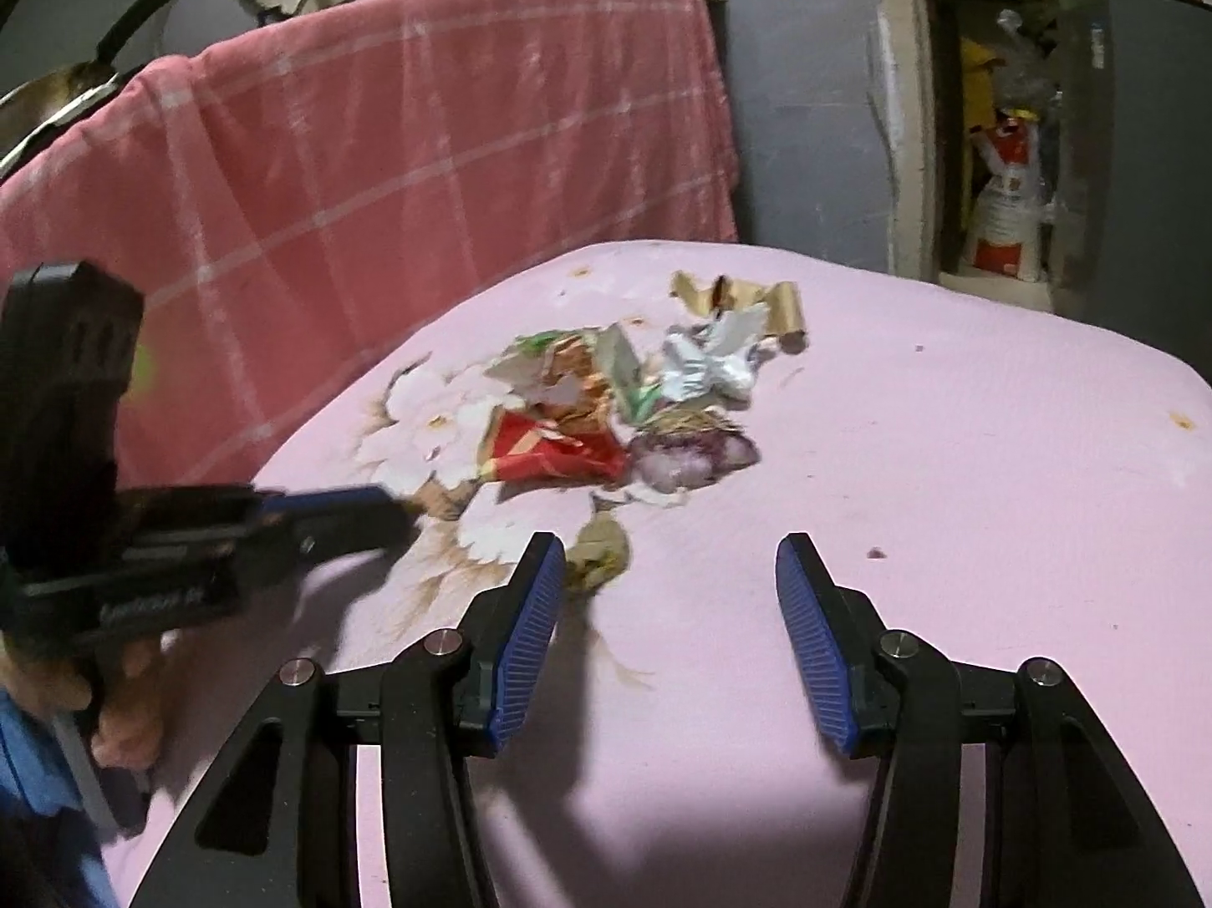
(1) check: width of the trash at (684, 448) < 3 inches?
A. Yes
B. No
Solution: A.
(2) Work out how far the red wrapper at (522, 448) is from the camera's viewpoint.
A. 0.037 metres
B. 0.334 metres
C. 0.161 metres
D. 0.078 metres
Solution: C.
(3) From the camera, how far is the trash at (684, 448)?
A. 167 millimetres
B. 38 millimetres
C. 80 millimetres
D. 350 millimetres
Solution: A.
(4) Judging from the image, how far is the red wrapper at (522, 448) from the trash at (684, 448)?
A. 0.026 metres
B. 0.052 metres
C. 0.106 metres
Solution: B.
